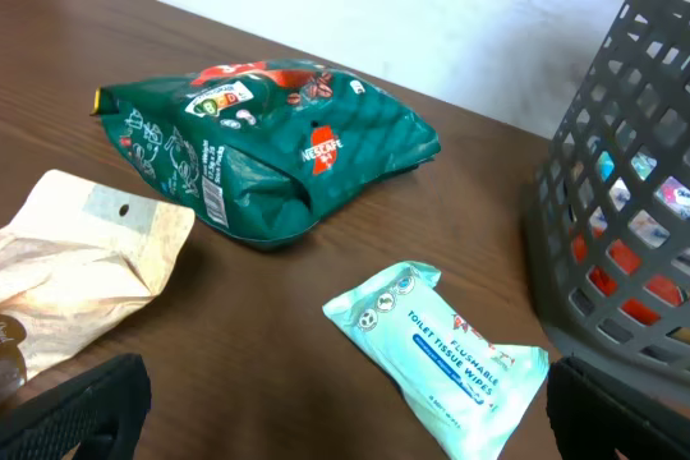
**Question:** Reading the photo left to right like a line of English text, do you come to the beige pouch after or before the photo's centre?
**Answer:** Before

**Question:** So that the arms' paths don't cross, which object should the left-hand arm in the image handle, the beige pouch or the light blue wipes packet at (469, 381)?
**Answer:** The beige pouch

